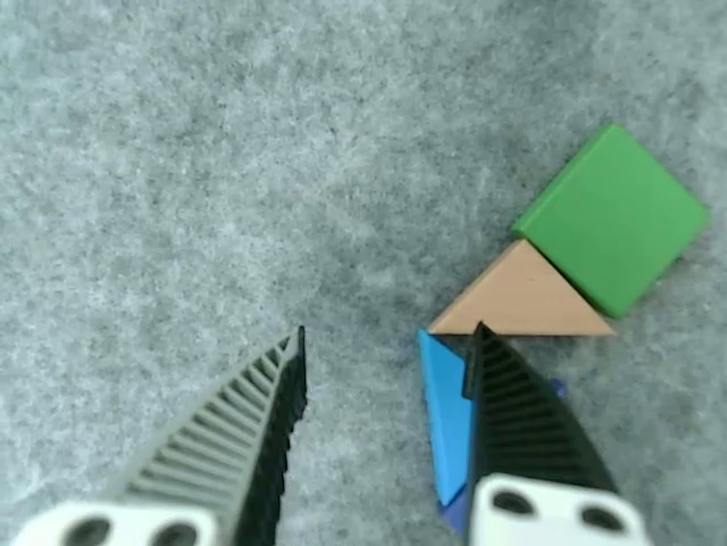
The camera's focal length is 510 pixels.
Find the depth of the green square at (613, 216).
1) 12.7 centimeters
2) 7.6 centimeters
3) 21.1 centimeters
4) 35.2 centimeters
1)
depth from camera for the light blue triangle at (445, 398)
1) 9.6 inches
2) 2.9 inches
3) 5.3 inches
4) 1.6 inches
3)
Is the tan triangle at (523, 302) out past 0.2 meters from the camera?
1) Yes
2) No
2)
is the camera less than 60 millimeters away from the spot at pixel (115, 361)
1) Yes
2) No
2)
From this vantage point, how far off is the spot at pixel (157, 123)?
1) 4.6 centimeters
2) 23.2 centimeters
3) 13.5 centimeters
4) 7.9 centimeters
3)
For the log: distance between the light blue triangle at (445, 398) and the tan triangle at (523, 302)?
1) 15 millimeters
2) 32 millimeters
2)
